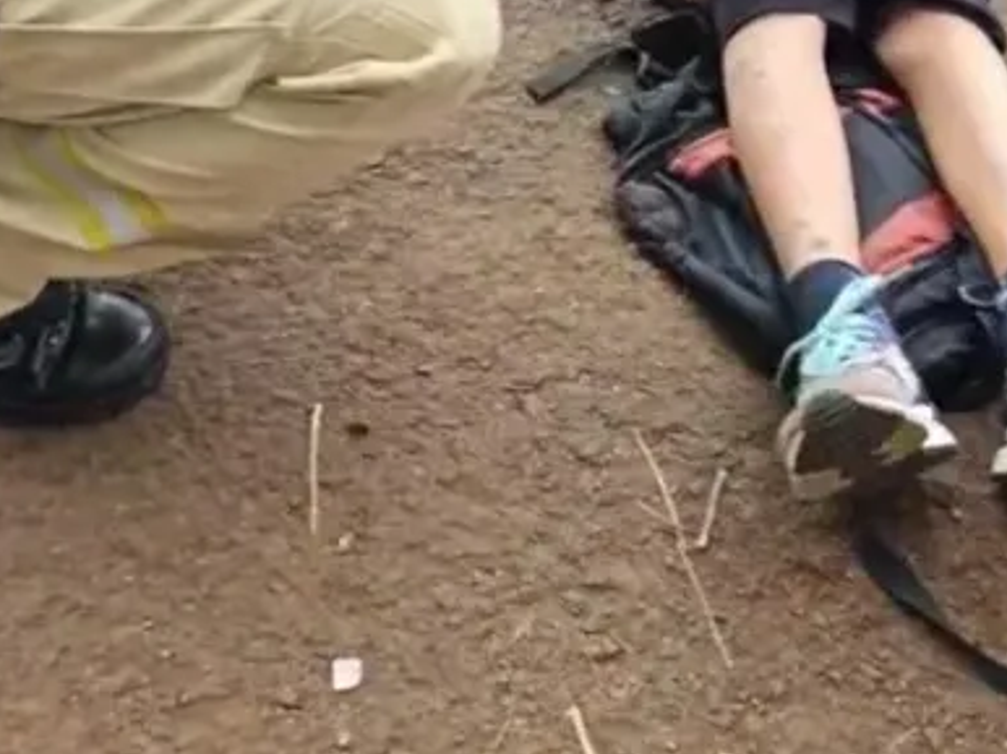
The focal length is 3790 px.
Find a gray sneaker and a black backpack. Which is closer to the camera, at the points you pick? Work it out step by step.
Gray sneaker: at (856, 405), depth ≈ 234.2 cm
Black backpack: at (898, 246), depth ≈ 258.3 cm
Compare the depths: 234.2 < 258.3
Answer: gray sneaker
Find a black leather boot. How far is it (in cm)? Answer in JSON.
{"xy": [3, 353], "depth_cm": 236.2}
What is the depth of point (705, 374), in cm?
251.8
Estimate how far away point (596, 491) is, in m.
2.423
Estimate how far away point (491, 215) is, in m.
2.600
